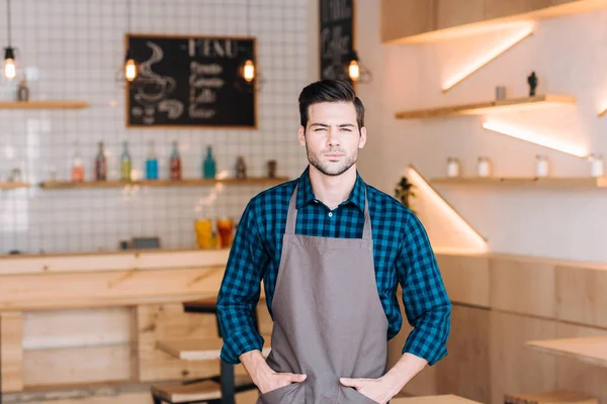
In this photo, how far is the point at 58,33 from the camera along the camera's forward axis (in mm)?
7031

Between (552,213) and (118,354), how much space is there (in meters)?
3.13

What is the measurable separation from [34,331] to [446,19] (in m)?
3.37

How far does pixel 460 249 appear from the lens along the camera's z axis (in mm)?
5852

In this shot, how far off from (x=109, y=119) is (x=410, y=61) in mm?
2302

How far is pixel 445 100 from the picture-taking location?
5992 mm

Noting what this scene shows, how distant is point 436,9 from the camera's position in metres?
5.97

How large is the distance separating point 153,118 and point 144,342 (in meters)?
1.84

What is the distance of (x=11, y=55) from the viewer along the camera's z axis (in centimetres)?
618

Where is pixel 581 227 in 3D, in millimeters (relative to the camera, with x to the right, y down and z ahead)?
(1410, 131, 4934)

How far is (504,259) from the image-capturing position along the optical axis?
17.1 feet

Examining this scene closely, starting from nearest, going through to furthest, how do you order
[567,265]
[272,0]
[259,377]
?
[259,377] < [567,265] < [272,0]

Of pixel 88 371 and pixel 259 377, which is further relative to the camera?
pixel 88 371

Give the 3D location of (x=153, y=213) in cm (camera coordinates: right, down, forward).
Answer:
(-112, 9, 727)

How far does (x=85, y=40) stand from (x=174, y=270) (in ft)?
6.34

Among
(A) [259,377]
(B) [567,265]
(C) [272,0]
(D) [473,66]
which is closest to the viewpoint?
(A) [259,377]

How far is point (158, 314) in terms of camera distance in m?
6.27

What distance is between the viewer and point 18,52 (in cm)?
694

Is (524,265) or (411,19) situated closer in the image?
(524,265)

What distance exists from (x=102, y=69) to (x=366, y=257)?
529 centimetres

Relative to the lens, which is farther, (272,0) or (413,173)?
(272,0)

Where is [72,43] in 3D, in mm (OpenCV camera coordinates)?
(-1680, -1151, 7062)

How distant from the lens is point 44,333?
6.53 meters
